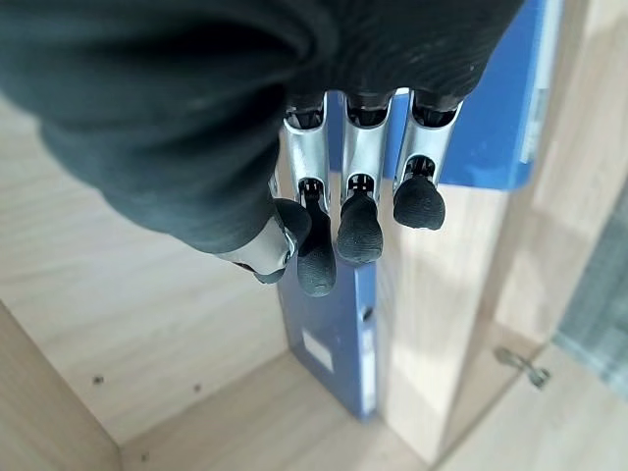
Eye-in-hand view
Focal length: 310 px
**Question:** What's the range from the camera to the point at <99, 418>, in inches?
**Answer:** 18.3

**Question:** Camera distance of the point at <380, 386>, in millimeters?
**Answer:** 485

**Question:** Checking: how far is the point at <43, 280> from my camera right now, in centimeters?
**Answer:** 37.0

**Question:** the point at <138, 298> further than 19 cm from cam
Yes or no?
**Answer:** yes

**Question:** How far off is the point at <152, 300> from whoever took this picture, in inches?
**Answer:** 17.9

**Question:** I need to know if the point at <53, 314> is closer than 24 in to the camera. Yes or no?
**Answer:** yes

